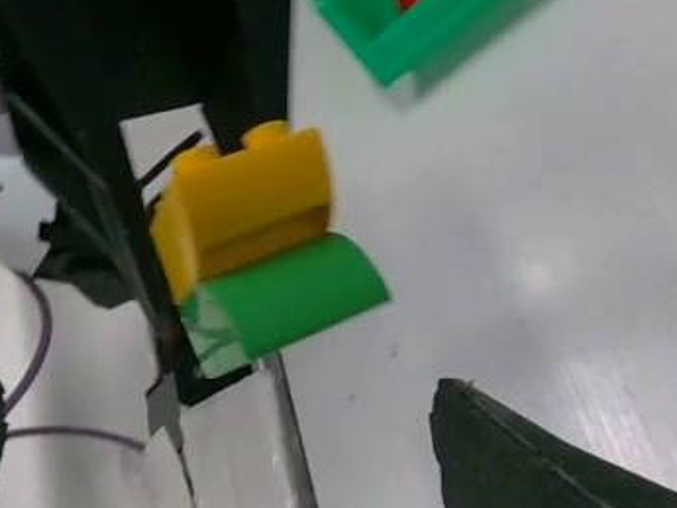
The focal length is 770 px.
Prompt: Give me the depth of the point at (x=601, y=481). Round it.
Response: 9 centimetres

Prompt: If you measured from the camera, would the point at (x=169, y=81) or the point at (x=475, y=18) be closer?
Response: the point at (x=169, y=81)

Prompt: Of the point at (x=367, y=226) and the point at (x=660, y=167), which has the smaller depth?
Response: the point at (x=660, y=167)

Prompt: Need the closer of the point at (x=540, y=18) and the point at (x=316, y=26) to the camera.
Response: the point at (x=540, y=18)

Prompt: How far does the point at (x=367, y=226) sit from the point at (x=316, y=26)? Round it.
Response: 19 centimetres

